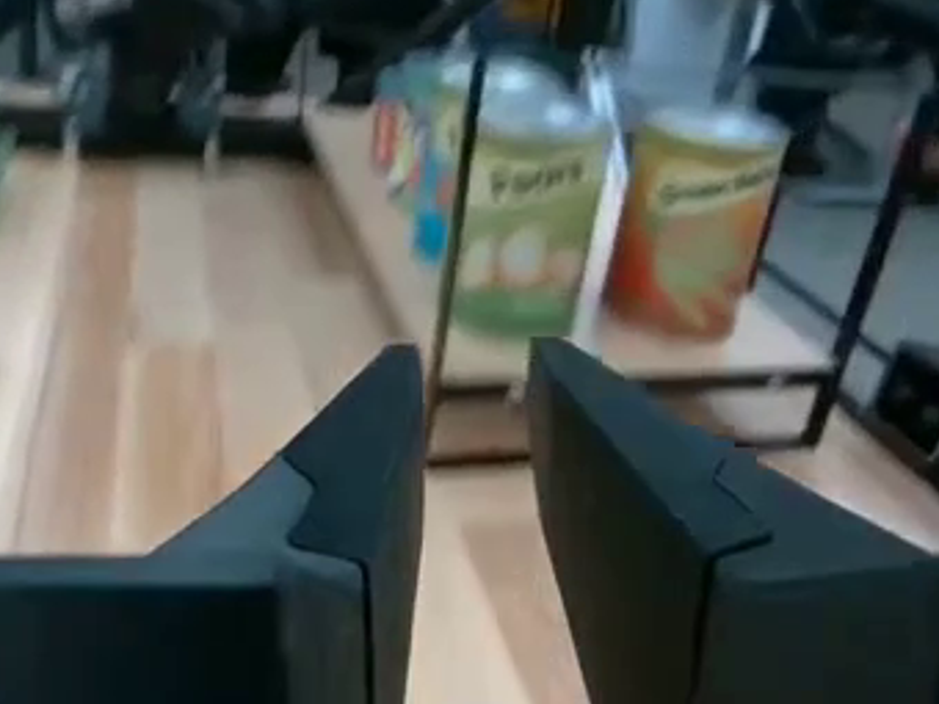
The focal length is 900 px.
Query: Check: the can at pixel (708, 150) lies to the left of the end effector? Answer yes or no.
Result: no
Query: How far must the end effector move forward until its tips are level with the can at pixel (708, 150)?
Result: 289 mm
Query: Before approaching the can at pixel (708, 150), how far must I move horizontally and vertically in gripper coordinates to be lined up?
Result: right by 131 mm, then down by 49 mm
